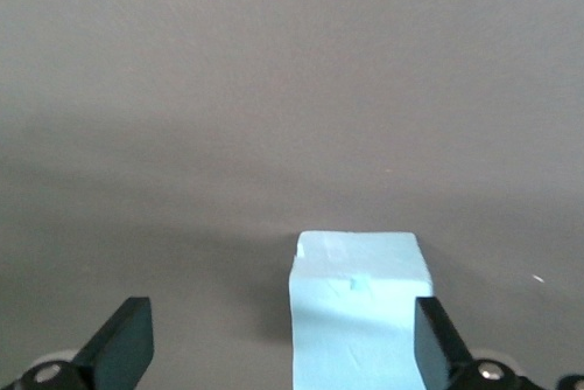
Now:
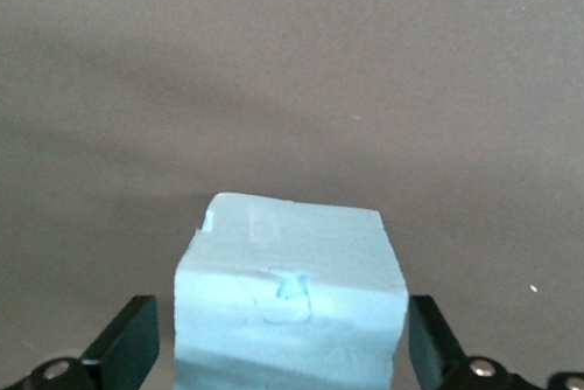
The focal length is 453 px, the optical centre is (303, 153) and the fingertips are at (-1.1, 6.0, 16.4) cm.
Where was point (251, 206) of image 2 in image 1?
[325, 238]
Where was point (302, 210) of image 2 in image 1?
[360, 237]
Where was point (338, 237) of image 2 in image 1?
[385, 251]
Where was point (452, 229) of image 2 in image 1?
[473, 242]
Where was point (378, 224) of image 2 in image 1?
[412, 241]
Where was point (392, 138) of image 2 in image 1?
[417, 182]
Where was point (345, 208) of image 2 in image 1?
[389, 233]
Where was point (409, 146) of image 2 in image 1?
[431, 186]
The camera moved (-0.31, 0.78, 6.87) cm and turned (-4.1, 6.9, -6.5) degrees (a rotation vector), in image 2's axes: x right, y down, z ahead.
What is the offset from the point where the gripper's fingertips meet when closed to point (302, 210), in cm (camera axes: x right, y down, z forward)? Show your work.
Same point in image 1: (360, 237)
Lens distortion: small
With the camera's turn undone = (360, 237) rotated by (4.1, -6.9, 6.5) degrees = (297, 206)
Disparity in x = 297 − 302 = -5 px, too small to triangulate
Depth by eye ≈ 16.0 cm
Right of the camera = (x − centre x) × depth / focal length = (302 − 303) × 16.0 / 453 = 0.0 cm
Down from the camera = (y − centre y) × depth / focal length = (210 − 153) × 16.0 / 453 = 2.0 cm
From the fingertips = (right, down, depth) − fingertips = (0.0, 2.0, 16.0) − (-1.1, 6.0, 16.4) = (1.1, -4.0, -0.4) cm
Between the fingers? no
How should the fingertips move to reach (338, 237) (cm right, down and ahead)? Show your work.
Same point in image 1: (385, 251)
Lens distortion: small
With the camera's turn undone = (385, 251) rotated by (4.1, -6.9, 6.5) degrees = (320, 222)
Disparity in x = 320 − 338 = -18 px
Pixels from centre = 320 − 303 = 17 px
Depth = (focal length × move right − pixels from centre × move ahead) / disparity = (453 × (-0.31) − 17 × 6.87) / (-18) = (-140.43 − 116.79) / (-18) = -257.22 / (-18) = 14.3 cm
Right of the camera = (x − centre x) × depth / focal length = (338 − 303) × 14.3 / 453 = 1.1 cm
Down from the camera = (y − centre y) × depth / focal length = (237 − 153) × 14.3 / 453 = 2.7 cm
From the fingertips = (right, down, depth) − fingertips = (1.1, 2.7, 14.3) − (-1.1, 6.0, 16.4) = (2.2, -3.3, -2.1) cm
Between the fingers? no
